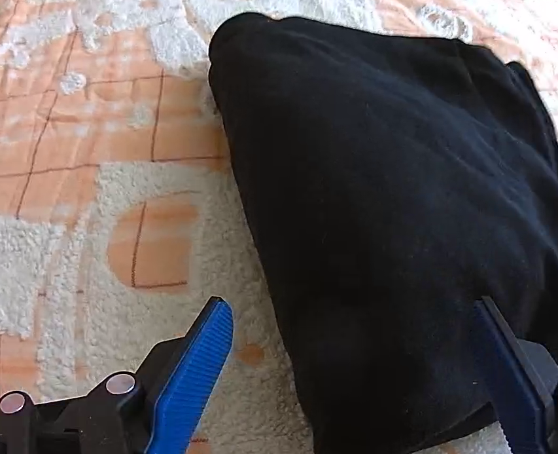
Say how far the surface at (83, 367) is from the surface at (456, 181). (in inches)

It's about 7.3 in.

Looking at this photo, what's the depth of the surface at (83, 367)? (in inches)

About 6.4 in from the camera.

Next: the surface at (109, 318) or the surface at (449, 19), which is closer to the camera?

The surface at (109, 318) is in front.

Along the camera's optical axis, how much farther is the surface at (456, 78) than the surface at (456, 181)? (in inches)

Something like 2.2 in.

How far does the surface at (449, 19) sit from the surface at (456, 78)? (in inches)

About 8.0 in.

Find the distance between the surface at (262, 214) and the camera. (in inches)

Looks like 6.7 in.

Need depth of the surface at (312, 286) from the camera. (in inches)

Depth: 5.9 in.

